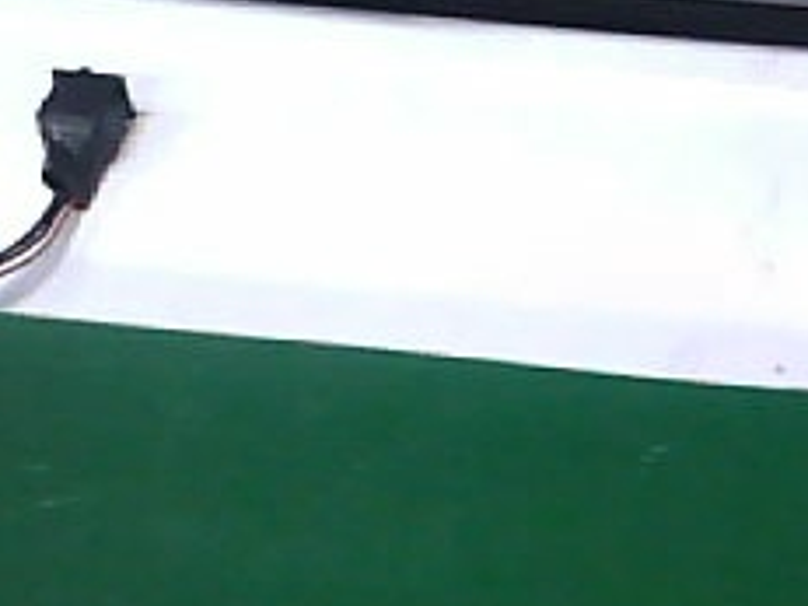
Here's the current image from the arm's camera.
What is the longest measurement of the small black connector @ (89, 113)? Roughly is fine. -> 4cm
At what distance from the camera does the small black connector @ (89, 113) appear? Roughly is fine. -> 47cm
